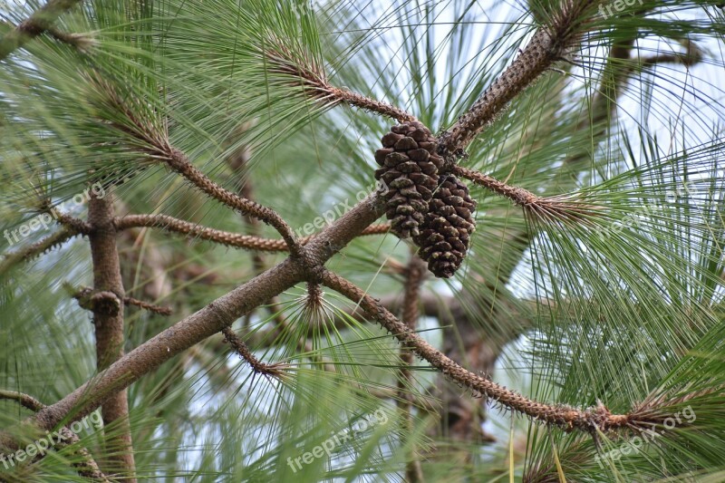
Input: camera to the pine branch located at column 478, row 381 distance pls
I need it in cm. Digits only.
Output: 86.1
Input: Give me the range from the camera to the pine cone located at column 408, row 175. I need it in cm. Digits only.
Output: 84.3
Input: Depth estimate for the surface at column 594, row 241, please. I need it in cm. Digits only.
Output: 86.5
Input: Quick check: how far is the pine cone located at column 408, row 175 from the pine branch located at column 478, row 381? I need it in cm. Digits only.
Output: 15.8
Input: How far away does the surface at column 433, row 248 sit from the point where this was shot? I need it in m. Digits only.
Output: 0.876
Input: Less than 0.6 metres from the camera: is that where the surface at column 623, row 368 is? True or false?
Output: False.
